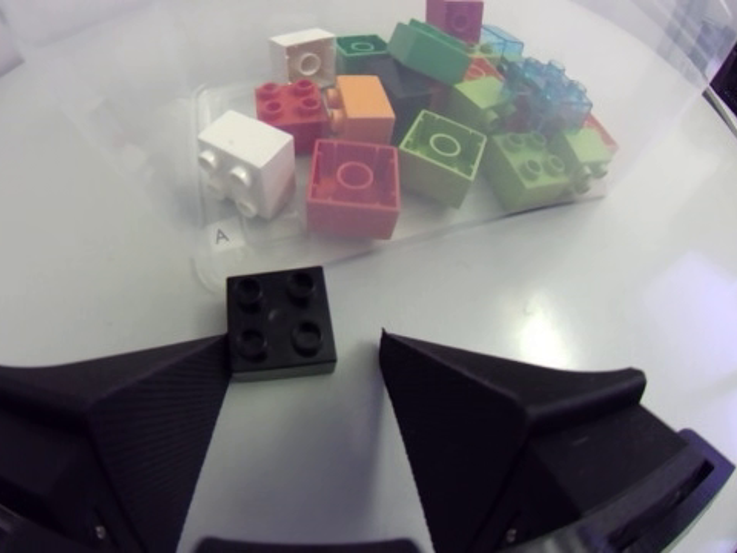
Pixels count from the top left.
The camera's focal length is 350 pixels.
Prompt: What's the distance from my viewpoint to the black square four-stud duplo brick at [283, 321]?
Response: I'd say 102 mm.

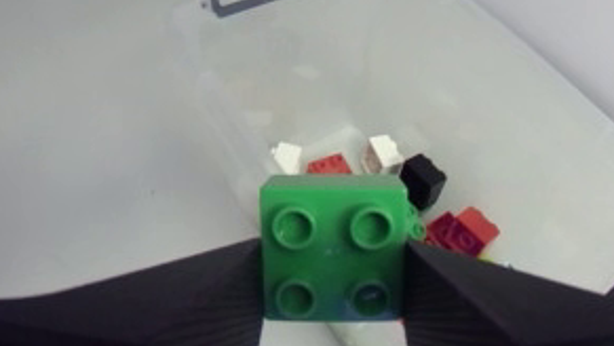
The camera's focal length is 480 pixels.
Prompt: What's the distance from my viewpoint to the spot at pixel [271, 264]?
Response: I'd say 100 mm.

